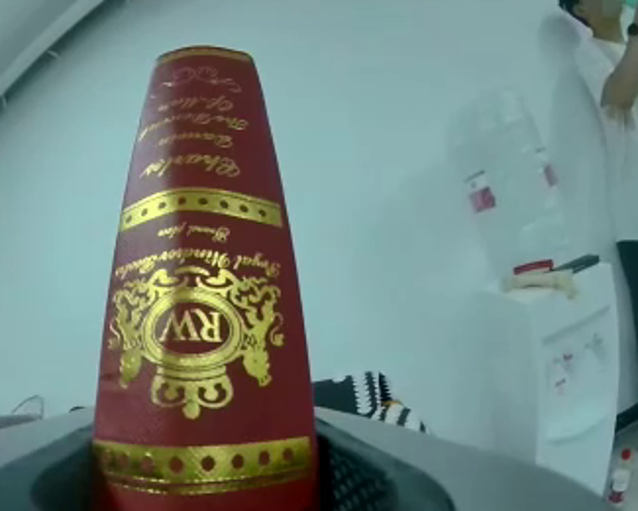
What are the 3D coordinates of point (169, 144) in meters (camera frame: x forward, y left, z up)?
(0.091, 0.050, 0.040)

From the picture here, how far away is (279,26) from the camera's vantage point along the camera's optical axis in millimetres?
1030

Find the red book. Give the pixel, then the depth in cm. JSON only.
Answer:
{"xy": [199, 340], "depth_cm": 7.1}

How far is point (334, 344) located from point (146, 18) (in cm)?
173.1

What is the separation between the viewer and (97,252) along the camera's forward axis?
1.08m

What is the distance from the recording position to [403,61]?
3.267 ft

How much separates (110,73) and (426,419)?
202.1cm

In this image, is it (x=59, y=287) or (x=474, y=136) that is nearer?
(x=474, y=136)

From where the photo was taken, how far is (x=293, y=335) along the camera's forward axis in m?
0.09

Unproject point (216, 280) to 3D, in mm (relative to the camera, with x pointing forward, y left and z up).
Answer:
(80, 28, -7)

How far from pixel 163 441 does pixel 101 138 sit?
5.014ft

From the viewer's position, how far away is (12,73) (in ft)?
3.17

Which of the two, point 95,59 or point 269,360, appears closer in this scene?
point 269,360

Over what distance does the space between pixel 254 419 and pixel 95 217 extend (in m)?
1.43

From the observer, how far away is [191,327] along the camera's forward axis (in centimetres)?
7.2

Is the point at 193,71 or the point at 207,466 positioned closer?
the point at 207,466

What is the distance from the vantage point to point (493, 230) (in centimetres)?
80.9

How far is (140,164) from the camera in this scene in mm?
88
